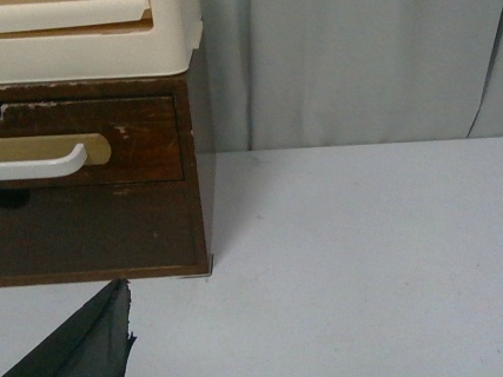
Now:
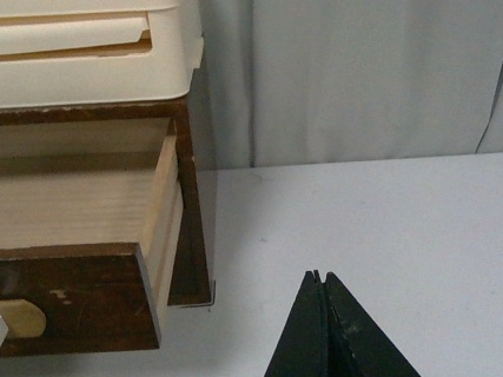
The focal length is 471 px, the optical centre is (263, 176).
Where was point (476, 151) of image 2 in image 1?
[467, 136]
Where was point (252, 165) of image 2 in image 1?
[250, 148]
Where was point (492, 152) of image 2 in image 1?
[483, 137]
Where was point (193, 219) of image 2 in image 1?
[192, 191]
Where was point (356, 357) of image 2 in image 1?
on the gripper
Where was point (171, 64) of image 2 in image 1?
[171, 41]
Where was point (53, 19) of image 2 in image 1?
out of view
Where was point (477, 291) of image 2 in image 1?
[463, 264]
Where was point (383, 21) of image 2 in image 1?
[376, 8]
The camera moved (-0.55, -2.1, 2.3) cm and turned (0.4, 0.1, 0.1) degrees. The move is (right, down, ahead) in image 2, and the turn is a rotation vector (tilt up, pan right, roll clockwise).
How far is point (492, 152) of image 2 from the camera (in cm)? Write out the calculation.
In image 1: (483, 137)
Lens distortion: small
With the camera's turn undone = (483, 137) rotated by (-0.4, -0.1, -0.1) degrees = (482, 140)
Parallax in y = 140 - 152 = -12 px
Pixels from centre = 140 - 176 = -36 px
Depth = (focal length × move down - pixels from centre × move ahead) / parallax = (471 × (-2.1) - (-36) × 2.3) / (-12) = (-989.1 - (-82.8)) / (-12) = -906.3 / (-12) = 75.5 cm
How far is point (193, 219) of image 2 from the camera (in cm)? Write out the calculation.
In image 1: (192, 191)
Lens distortion: small
With the camera's turn undone = (192, 191) rotated by (-0.4, -0.1, -0.1) degrees = (191, 194)
Parallax in y = 194 - 219 = -25 px
Pixels from centre = 194 - 176 = 18 px
Depth = (focal length × move down - pixels from centre × move ahead) / parallax = (471 × (-2.1) - 18 × 2.3) / (-25) = (-989.1 - 41.4) / (-25) = -1030.5 / (-25) = 41.2 cm
